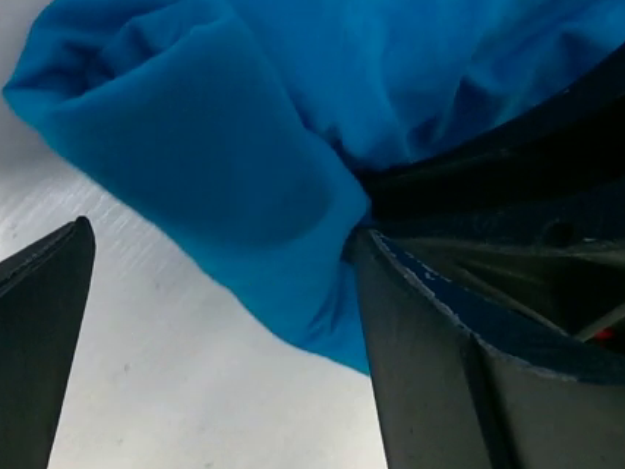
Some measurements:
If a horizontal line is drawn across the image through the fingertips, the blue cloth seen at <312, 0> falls above it.
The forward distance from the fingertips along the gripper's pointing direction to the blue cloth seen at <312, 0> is 7 centimetres.
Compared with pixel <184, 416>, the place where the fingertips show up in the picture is higher.
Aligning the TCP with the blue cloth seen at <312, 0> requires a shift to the right.
